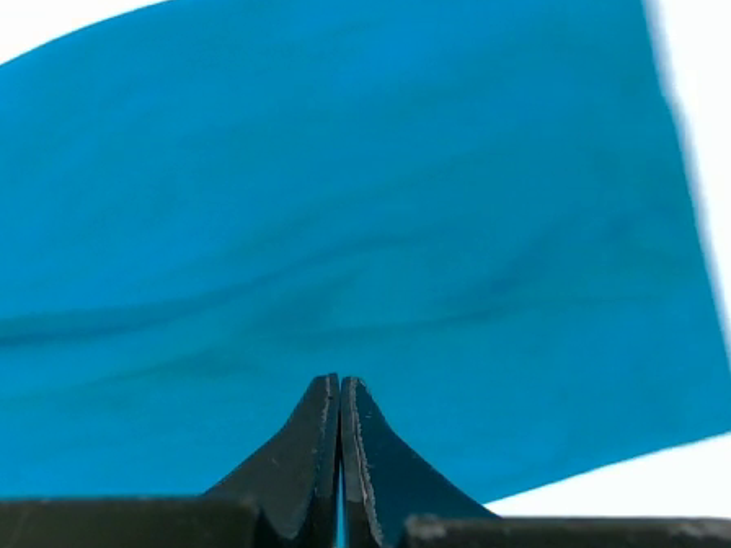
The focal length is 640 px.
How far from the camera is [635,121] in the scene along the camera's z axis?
195 millimetres

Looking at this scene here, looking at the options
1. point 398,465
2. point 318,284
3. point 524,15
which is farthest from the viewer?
point 318,284

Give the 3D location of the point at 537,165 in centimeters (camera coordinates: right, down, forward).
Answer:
(5.2, -3.3, 19.8)

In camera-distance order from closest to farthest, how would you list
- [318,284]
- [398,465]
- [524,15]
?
[398,465] < [524,15] < [318,284]

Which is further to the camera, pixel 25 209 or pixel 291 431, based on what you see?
pixel 25 209

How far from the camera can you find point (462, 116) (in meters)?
0.195

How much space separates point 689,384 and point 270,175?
15.7 centimetres

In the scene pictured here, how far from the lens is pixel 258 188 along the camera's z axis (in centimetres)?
20.1

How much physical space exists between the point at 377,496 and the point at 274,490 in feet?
0.044

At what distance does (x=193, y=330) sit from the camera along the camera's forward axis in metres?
0.214

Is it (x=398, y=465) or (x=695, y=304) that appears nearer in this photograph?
(x=398, y=465)

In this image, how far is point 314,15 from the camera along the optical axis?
0.188m

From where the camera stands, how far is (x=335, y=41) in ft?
0.621

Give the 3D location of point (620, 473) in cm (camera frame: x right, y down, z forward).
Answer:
(9.2, 7.2, 23.0)

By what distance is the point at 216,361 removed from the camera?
21.7 cm

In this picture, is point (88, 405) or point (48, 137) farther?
point (88, 405)

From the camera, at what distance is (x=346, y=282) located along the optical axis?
20.9 cm

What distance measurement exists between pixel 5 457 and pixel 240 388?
0.094 metres

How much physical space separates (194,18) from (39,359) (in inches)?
4.92

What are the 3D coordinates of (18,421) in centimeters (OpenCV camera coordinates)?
(-12.5, 5.3, 22.3)

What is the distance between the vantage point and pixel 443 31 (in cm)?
18.9

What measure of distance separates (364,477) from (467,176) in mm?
131

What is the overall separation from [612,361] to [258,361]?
0.390 ft
